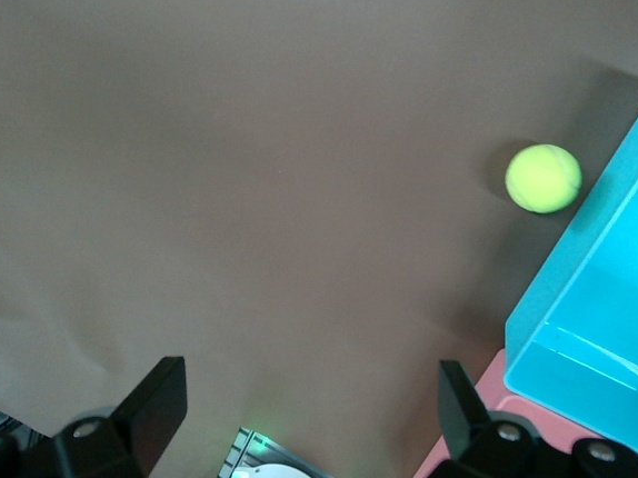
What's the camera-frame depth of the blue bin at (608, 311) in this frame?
Approx. 47.5 cm
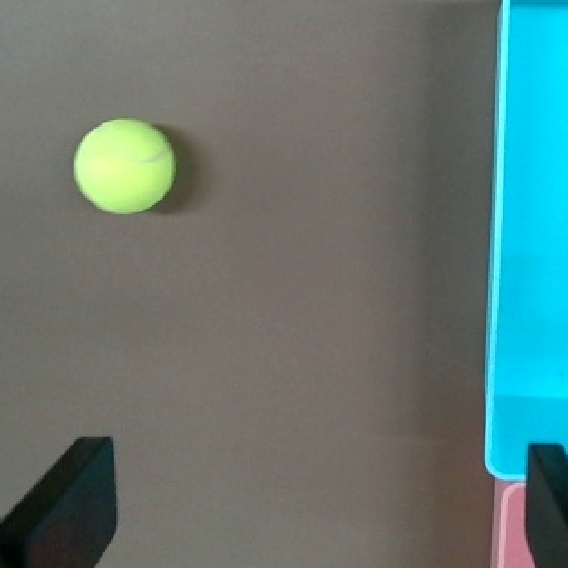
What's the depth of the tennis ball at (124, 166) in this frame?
Approx. 47.8 cm
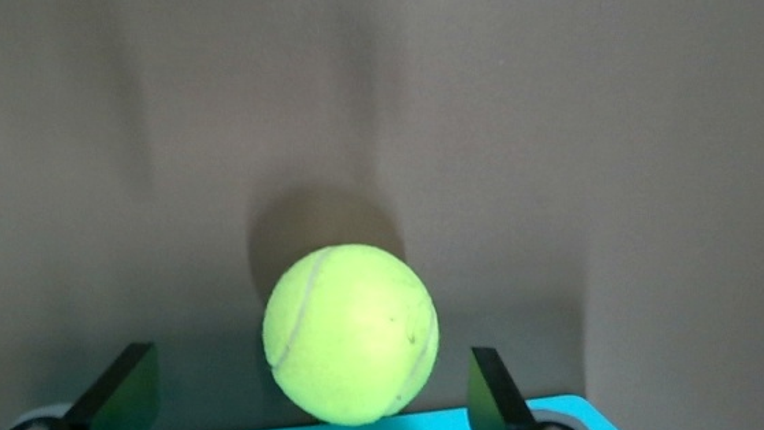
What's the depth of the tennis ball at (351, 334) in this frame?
Approx. 18.1 cm
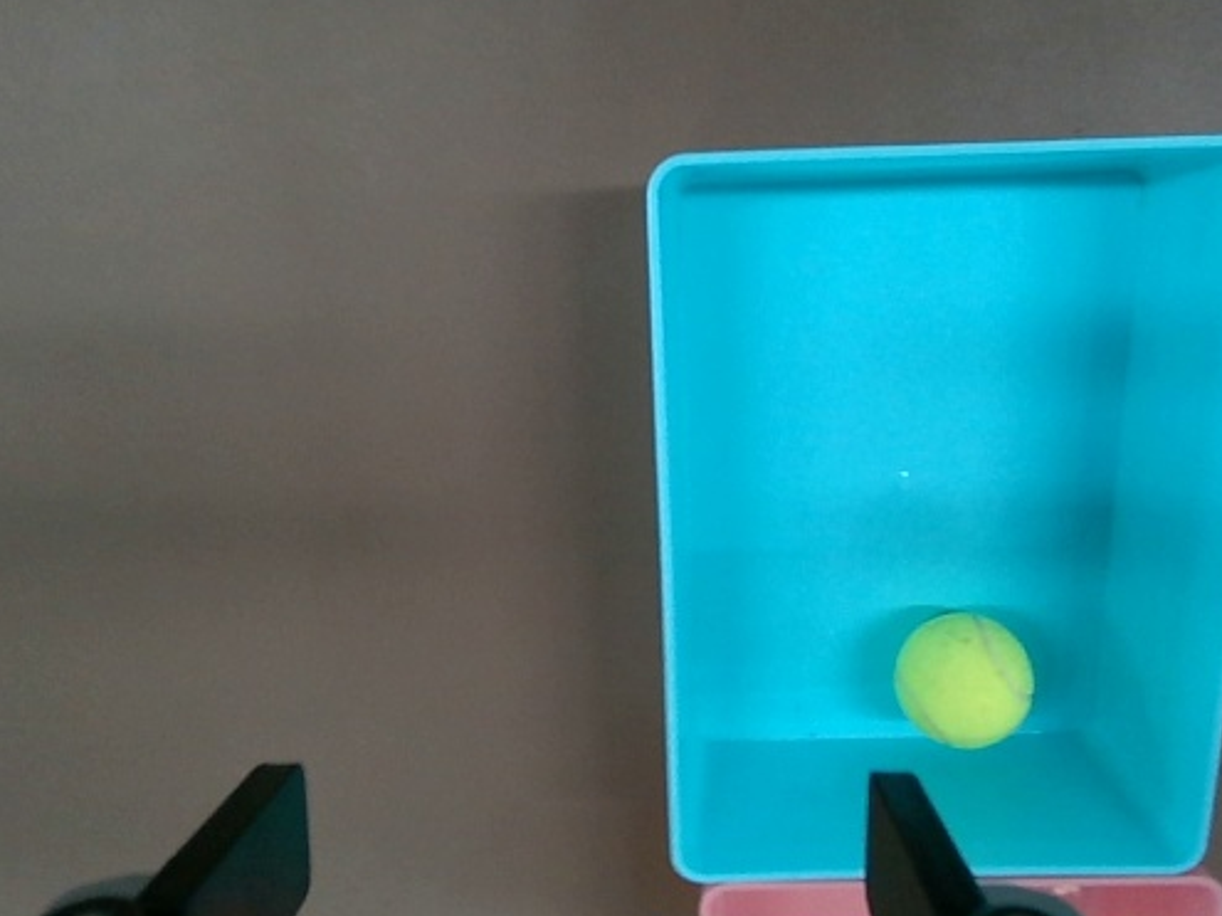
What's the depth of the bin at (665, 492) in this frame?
Approx. 38.5 cm
